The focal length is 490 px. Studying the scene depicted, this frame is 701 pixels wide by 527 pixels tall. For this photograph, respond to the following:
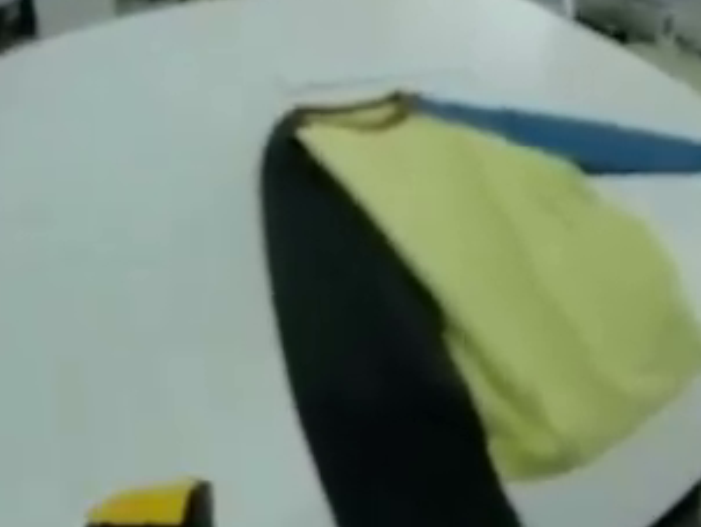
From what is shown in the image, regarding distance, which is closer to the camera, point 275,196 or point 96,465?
point 96,465

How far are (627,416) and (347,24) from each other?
0.774 meters

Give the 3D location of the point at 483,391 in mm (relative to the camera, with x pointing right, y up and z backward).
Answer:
(76, -75, -273)

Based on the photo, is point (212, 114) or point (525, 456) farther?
point (212, 114)

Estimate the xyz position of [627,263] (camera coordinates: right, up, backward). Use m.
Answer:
(0.227, 0.001, -0.362)

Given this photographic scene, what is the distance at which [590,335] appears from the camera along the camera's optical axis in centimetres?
30.7

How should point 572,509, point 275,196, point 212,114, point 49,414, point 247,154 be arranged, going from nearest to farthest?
point 572,509
point 49,414
point 275,196
point 247,154
point 212,114

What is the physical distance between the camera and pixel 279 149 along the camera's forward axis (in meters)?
0.466

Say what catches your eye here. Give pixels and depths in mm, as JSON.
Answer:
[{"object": "garment", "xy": [479, 307], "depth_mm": 315}, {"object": "black sleeve", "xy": [363, 377], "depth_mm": 285}, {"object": "blue sleeve", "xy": [583, 145], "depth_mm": 511}]

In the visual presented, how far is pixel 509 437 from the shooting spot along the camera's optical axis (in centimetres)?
25.5

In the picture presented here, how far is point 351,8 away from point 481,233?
28.27 inches

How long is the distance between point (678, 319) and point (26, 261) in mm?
538

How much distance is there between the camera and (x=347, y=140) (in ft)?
1.580

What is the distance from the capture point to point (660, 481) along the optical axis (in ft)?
0.752

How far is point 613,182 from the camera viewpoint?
46.3 cm

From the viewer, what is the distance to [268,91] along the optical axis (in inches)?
23.02

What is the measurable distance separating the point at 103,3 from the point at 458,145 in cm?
216.5

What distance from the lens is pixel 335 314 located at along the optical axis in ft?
1.044
